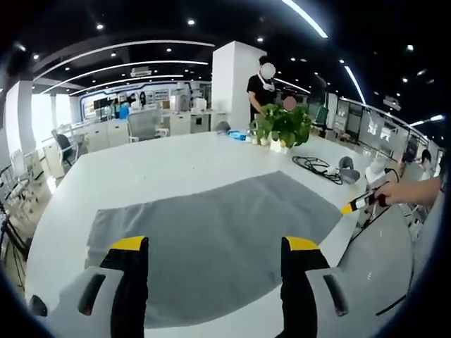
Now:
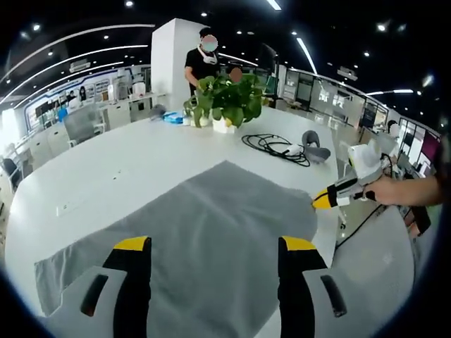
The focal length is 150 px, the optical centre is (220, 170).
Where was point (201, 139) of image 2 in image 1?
[260, 154]
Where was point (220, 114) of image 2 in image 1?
[277, 136]
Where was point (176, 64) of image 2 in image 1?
[235, 85]
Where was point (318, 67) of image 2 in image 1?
[366, 97]
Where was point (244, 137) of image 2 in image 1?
[294, 157]
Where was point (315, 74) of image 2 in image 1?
[364, 104]
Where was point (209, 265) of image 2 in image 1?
[261, 226]
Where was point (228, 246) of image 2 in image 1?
[275, 218]
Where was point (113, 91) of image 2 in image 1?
[174, 102]
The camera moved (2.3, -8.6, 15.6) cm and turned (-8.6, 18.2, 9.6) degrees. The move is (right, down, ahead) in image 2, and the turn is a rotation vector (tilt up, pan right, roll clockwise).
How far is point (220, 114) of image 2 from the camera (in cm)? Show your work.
Same point in image 1: (277, 136)
Lens distortion: too large to triangulate
Depth by eye ≈ 58.5 cm
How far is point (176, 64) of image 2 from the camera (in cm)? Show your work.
Same point in image 1: (235, 85)
Lens distortion: too large to triangulate
Depth by eye ≈ 250.2 cm
